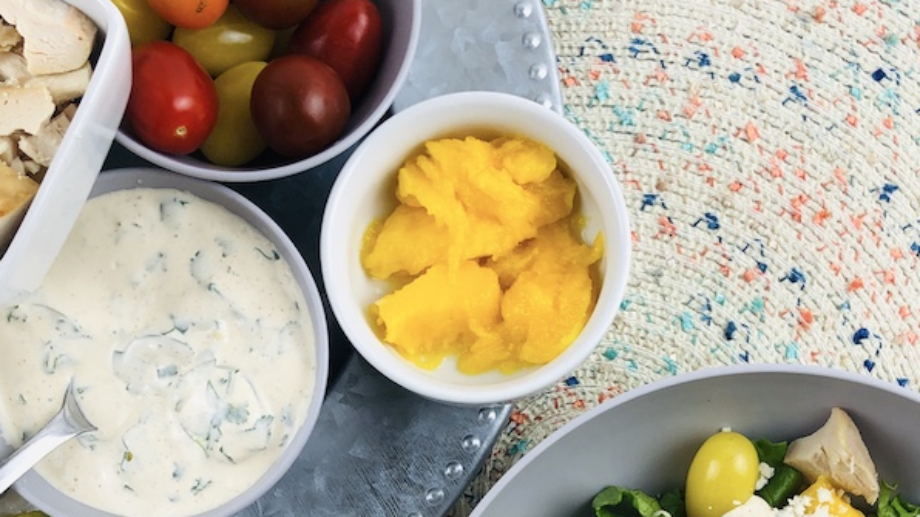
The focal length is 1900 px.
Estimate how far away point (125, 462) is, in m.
0.562
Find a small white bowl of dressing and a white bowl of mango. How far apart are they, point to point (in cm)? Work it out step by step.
Small white bowl of dressing: pixel (155, 358), depth ≈ 56.0 cm
White bowl of mango: pixel (476, 246), depth ≈ 55.8 cm
Offset in the image plane ≈ 10.1 cm
Depth offset = 56.0 − 55.8 = 0.2 cm
Straight-line distance = √(offset in the image plane² + depth offset²) = √(10.1² + 0.2²) = 10.1 cm
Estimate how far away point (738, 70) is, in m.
0.624
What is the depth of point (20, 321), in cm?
56.0
